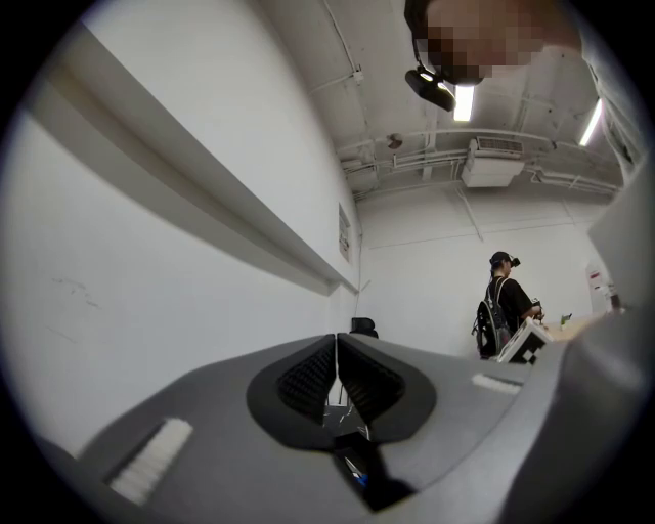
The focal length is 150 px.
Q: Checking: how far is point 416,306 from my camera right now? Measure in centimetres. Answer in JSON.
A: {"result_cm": 163.4}
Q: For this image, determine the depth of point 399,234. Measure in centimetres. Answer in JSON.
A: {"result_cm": 200.4}
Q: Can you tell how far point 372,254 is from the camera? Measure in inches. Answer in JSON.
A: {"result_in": 80.7}
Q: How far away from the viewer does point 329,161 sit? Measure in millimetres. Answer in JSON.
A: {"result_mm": 1305}
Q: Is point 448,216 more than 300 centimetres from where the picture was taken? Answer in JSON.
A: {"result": false}
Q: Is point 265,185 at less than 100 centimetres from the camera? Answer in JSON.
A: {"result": true}
